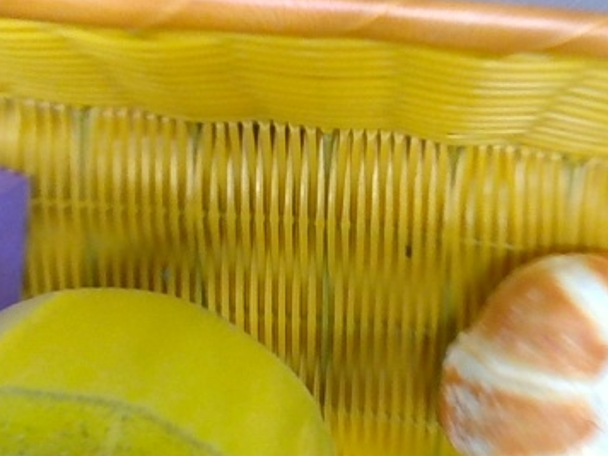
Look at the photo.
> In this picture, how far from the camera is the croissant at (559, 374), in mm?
201 mm
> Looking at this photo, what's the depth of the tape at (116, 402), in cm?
10.5 cm
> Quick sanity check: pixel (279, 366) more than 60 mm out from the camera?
Yes
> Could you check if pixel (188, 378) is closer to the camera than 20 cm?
Yes
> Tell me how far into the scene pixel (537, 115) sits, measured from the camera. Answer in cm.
19.9 cm
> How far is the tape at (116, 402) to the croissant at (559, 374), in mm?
147 mm
